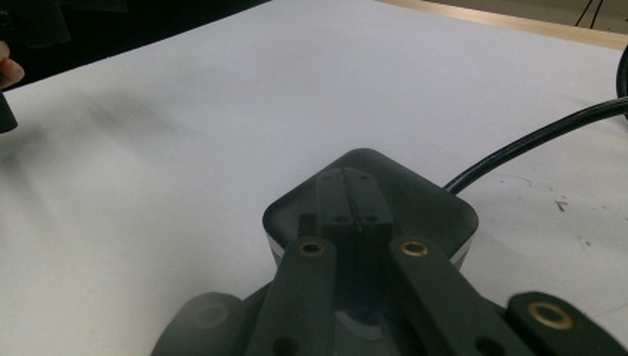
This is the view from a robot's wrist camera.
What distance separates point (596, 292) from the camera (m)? 0.143 m
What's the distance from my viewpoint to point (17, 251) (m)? 0.193 m
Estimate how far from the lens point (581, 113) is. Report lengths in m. 0.143 m
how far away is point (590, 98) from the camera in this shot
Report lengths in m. 0.246 m
